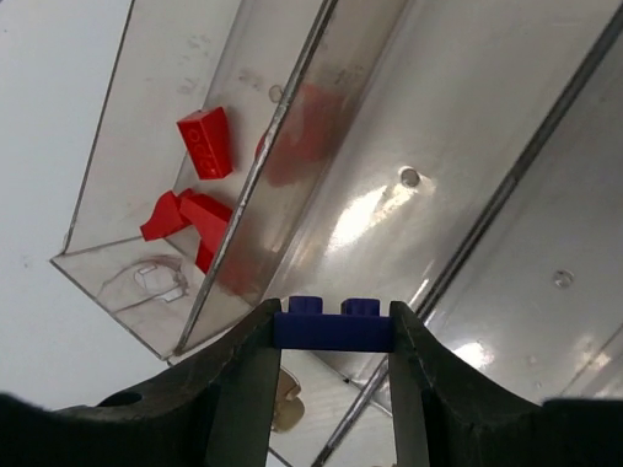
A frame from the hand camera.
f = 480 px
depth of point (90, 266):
245 mm
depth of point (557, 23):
176 mm
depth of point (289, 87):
168 mm
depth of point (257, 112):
244 mm
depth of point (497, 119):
193 mm
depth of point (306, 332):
135 mm
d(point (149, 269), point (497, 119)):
185 mm
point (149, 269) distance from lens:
258 mm
